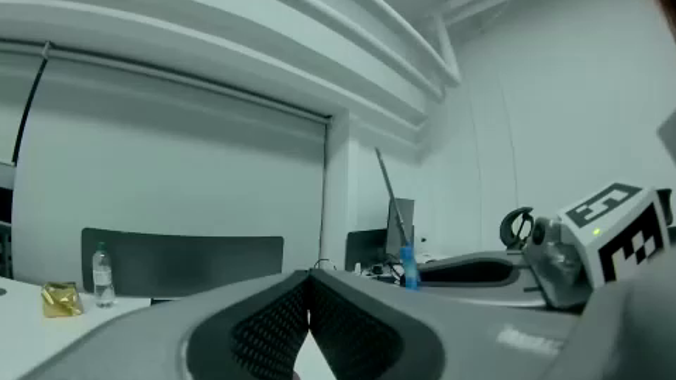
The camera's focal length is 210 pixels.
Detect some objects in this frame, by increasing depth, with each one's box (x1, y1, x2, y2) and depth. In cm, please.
gray desk divider: [82, 228, 284, 298], 61.7 cm
computer monitor: [386, 198, 414, 258], 114.8 cm

